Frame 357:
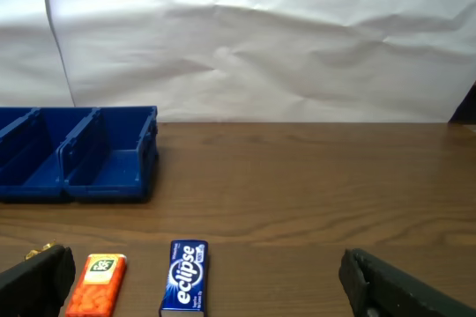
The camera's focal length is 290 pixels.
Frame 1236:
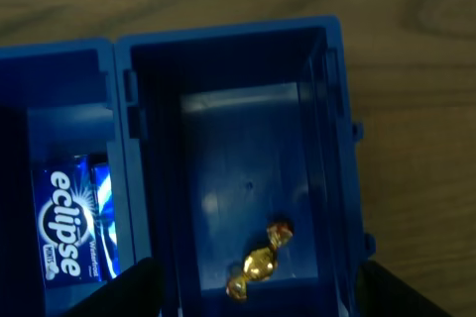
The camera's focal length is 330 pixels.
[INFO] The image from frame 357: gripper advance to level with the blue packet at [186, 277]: 4.1 inches
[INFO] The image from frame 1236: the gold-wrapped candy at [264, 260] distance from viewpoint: 8.3 inches
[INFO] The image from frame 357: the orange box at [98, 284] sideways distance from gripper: 4.1 inches left
